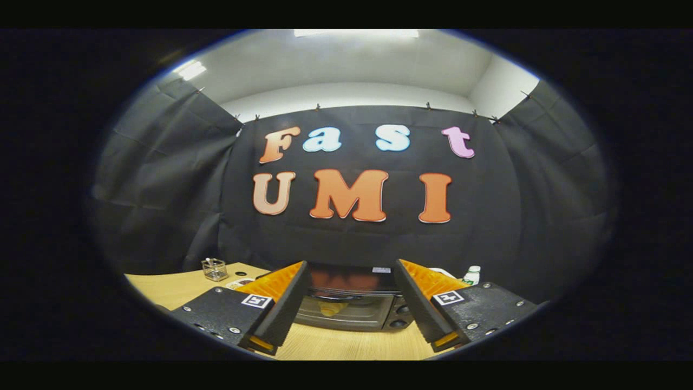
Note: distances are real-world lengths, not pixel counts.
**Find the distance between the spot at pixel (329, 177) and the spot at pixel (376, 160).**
The distance is about 26.0 cm.

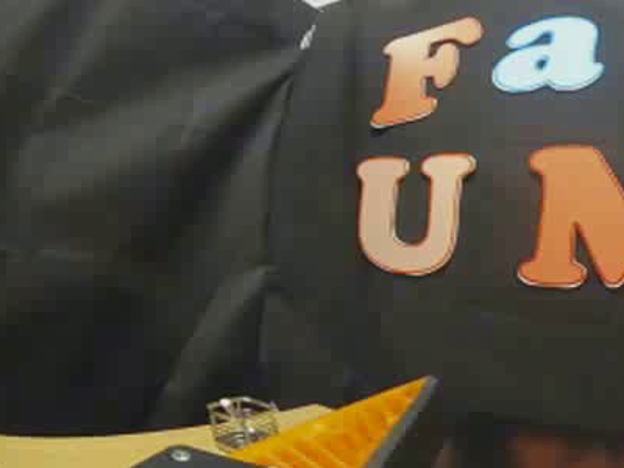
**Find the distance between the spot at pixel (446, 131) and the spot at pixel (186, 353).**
The distance is about 85.3 cm.

